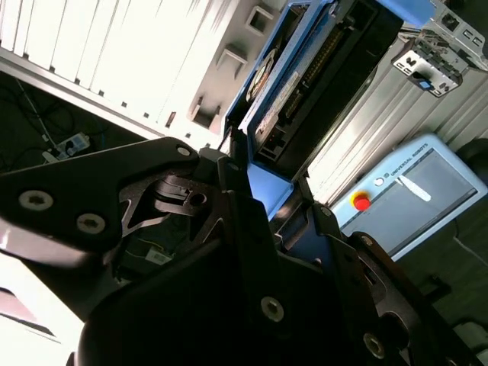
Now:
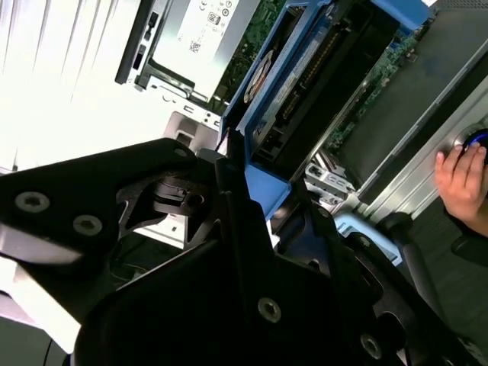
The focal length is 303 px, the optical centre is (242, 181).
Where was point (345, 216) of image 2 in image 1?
[427, 135]
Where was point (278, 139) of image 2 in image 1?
moved
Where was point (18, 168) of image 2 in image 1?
[55, 68]
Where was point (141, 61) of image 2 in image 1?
out of view
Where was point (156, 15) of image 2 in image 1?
out of view
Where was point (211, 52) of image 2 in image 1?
out of view
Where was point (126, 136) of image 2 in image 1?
[187, 26]
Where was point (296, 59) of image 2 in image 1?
moved
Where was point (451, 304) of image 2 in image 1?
[475, 290]
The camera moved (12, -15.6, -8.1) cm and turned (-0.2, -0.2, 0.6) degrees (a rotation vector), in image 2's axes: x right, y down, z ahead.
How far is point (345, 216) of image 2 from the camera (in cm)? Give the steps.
Same point in image 1: (427, 135)
Lens distortion: small
Corrected for the turn = (427, 135) rotated by (0.2, 0.2, -0.6) degrees = (428, 132)
Parallax in y = 132 - 216 = -84 px
Pixels from centre = 132 - 181 = -49 px
Depth = (focal length * move down - pixels from centre * move ahead) / parallax = (303 * (-15.6) - (-49) * (-8.1)) / (-84) = (-4726.8 - 396.9) / (-84) = -5123.7 / (-84) = 61.0 cm
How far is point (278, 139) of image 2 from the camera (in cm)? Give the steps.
Same point in image 1: it moved, so can't triangulate
Depth by eye: about 13.3 cm
